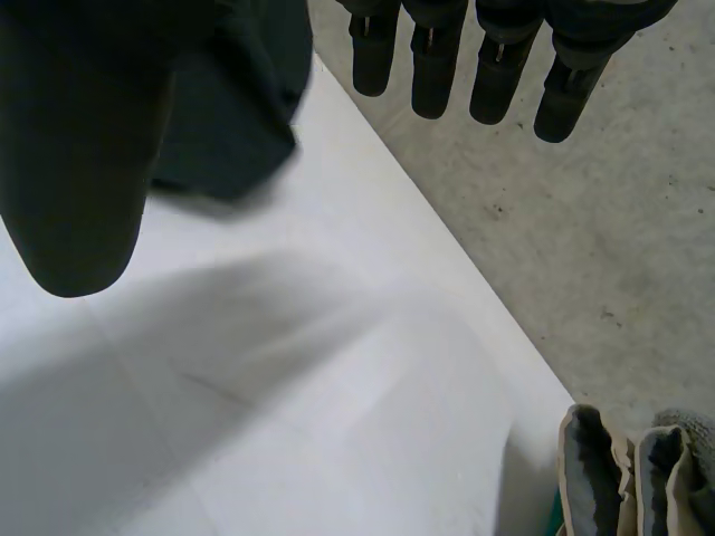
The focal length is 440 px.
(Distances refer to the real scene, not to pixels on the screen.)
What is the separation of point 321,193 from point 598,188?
37.2 cm

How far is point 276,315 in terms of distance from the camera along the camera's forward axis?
11.36 inches

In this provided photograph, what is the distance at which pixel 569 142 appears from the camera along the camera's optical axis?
0.573 m

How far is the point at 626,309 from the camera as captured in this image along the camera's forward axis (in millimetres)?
576

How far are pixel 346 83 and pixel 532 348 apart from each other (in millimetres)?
499

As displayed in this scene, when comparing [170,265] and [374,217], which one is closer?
[170,265]

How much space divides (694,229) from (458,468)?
0.434 meters

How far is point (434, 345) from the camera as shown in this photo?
16.00 inches

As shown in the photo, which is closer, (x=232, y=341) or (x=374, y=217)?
(x=232, y=341)

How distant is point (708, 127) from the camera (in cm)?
50.2

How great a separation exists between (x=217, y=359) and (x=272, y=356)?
37 mm

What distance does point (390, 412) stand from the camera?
30.6cm

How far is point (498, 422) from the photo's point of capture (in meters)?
0.408

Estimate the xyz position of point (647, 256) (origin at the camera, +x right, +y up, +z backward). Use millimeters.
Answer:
(373, 10, -554)

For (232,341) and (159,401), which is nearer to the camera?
(159,401)

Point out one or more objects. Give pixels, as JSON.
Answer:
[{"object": "cloth", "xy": [240, 112]}]

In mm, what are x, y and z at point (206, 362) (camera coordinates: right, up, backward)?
(-77, -51, -230)

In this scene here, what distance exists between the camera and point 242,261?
0.300 m
